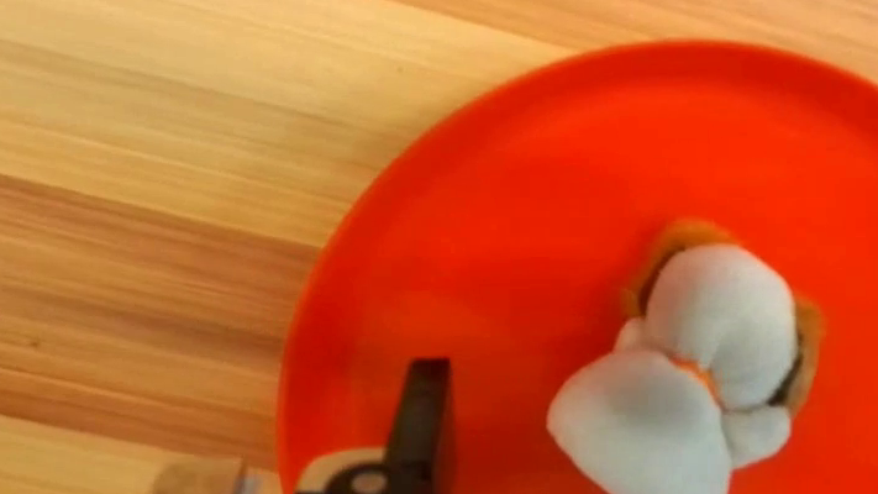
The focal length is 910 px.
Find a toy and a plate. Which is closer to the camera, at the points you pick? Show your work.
Toy: pixel (641, 442), depth ≈ 18.9 cm
Plate: pixel (476, 224), depth ≈ 21.6 cm
Depths: 18.9 < 21.6
Answer: toy
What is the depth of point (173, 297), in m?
0.22
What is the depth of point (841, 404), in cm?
23.4
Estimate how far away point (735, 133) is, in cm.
21.2
